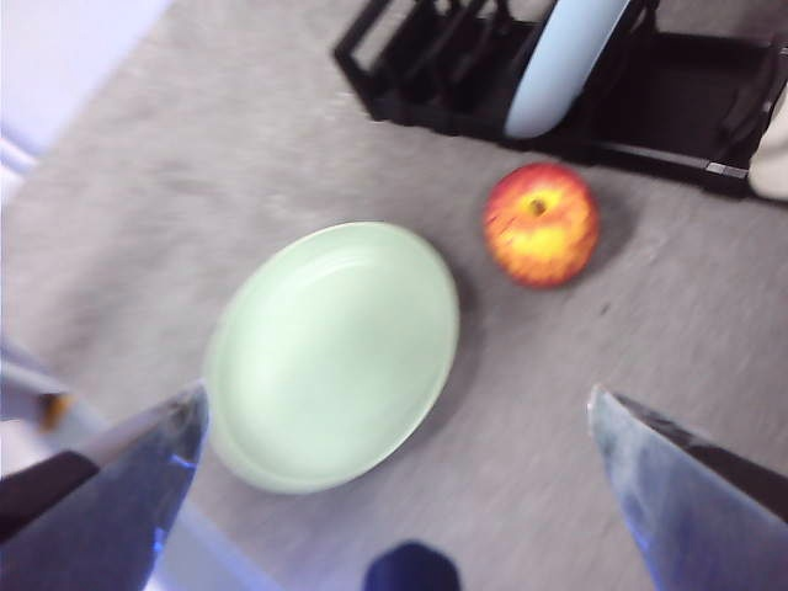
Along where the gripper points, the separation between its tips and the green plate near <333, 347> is 26.3 centimetres.
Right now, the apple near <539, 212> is 23.0 centimetres from the gripper tips.
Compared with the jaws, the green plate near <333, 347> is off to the left.
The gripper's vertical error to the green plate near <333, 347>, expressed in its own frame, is 11.9 centimetres down.
